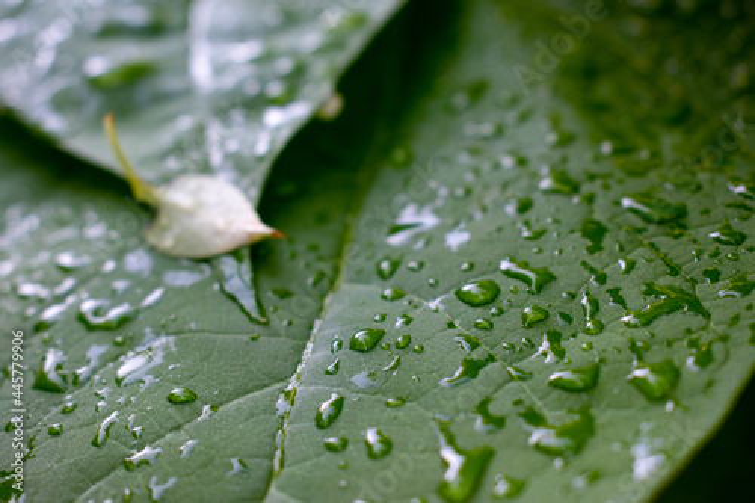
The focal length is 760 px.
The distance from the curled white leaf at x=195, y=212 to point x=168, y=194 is 6 mm.
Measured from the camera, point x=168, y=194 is 92 mm away.
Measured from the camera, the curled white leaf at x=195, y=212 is 88 mm away.
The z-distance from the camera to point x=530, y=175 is 90 mm.
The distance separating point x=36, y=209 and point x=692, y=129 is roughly 86 mm.
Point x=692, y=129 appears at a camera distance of 94 mm.
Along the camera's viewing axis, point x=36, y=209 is 103 mm out.
